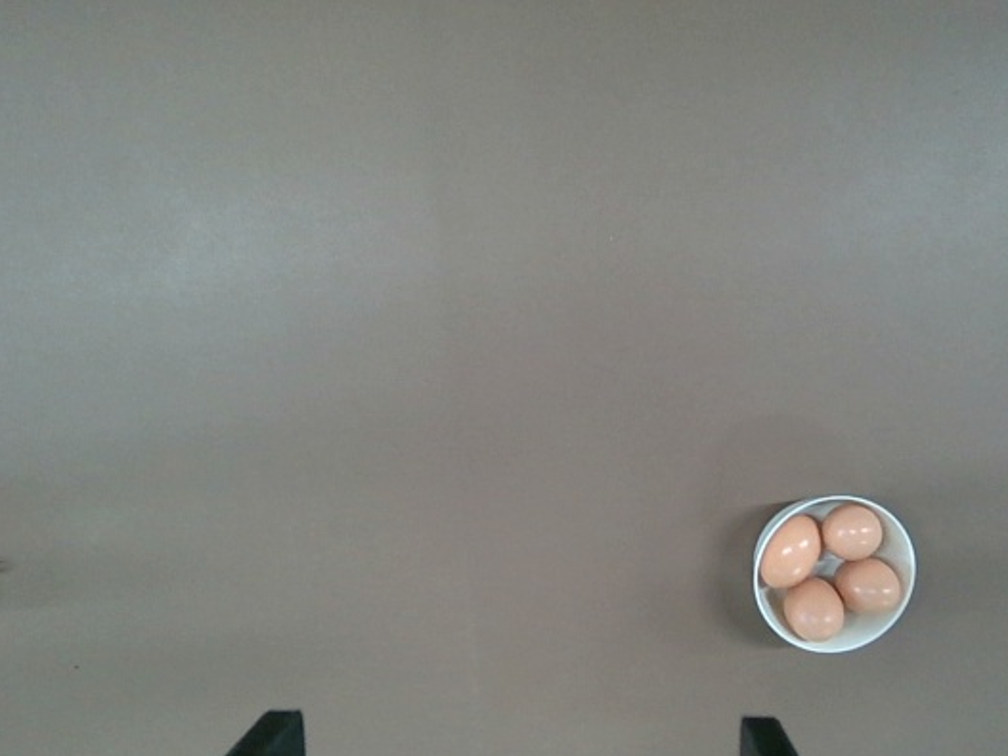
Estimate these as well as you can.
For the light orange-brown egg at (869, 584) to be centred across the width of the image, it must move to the left.
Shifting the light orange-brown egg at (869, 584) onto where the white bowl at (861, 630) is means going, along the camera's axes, 0.2 centimeters to the left, 3.6 centimeters down and 1.0 centimeters forward.
